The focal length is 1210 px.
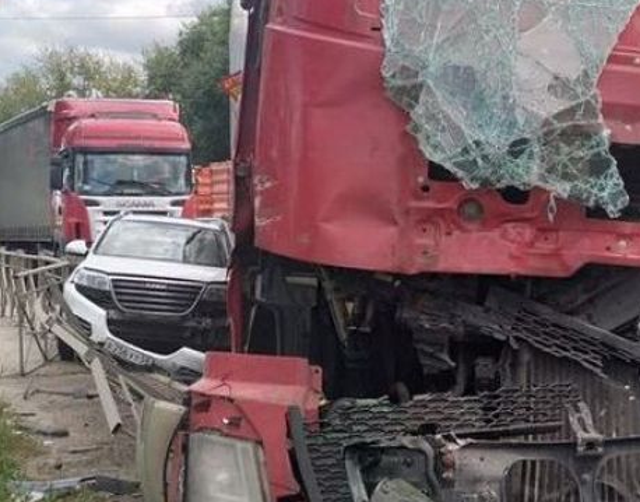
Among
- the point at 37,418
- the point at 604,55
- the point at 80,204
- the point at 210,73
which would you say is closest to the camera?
the point at 604,55

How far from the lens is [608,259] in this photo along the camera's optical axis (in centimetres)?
266

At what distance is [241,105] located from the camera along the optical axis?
11.6 ft

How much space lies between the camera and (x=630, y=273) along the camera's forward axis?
108 inches

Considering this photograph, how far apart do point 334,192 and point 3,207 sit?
964 inches

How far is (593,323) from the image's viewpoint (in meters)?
2.74

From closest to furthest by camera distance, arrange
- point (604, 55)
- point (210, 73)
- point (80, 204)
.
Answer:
1. point (604, 55)
2. point (80, 204)
3. point (210, 73)

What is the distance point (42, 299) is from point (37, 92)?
51661mm

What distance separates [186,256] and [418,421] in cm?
720

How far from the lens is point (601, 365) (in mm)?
2680

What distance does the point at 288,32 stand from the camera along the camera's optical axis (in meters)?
2.72

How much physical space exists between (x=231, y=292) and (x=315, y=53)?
3.30 ft

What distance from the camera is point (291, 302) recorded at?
9.64ft

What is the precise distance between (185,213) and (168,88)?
3011cm

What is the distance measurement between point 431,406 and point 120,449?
209 inches

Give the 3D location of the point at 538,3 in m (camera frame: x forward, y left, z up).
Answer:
(2.64, -0.48, 0.55)

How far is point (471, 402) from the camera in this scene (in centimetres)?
253

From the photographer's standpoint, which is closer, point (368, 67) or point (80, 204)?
point (368, 67)

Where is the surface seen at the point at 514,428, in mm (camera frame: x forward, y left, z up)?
(2502, -401, -366)

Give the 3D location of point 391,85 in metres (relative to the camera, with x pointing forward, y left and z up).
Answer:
(2.62, -0.15, 0.36)

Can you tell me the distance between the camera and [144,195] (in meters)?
21.3

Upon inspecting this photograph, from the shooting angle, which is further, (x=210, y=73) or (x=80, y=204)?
(x=210, y=73)

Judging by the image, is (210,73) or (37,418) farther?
(210,73)
